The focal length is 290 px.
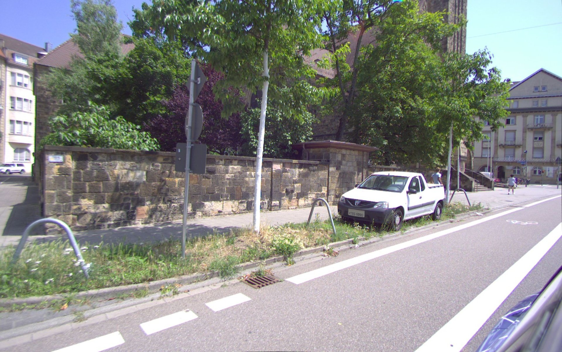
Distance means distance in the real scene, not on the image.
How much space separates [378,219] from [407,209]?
1120mm

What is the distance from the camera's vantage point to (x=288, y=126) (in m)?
13.3

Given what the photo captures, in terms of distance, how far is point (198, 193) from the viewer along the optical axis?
27.3 feet

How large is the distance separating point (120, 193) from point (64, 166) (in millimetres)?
1273

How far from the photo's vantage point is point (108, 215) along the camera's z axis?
6.93m

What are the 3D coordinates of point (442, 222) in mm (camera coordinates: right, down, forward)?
(5189, 1513, 9146)

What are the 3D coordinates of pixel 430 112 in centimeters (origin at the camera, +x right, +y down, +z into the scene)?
(747, -282, 1416)

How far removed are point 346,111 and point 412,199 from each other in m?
8.83

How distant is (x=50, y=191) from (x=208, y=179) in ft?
12.2

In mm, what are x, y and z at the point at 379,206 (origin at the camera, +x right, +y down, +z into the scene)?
(2656, 846, 7525)

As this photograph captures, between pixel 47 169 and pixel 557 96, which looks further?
pixel 557 96

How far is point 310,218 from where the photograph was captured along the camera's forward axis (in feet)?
27.8

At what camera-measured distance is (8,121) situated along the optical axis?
4442 cm

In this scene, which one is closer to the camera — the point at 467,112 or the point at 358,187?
the point at 358,187

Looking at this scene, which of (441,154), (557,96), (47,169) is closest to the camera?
(47,169)

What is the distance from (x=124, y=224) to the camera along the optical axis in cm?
713

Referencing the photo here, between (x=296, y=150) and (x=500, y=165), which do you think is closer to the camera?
(x=296, y=150)

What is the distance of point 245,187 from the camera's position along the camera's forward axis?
944 centimetres

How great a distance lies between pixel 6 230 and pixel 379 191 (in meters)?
9.14

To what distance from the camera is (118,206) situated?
703 centimetres

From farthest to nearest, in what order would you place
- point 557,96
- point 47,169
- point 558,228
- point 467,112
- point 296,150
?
point 557,96 → point 296,150 → point 467,112 → point 558,228 → point 47,169

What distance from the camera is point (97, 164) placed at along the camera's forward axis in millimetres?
6724

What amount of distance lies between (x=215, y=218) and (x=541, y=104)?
81.7 m
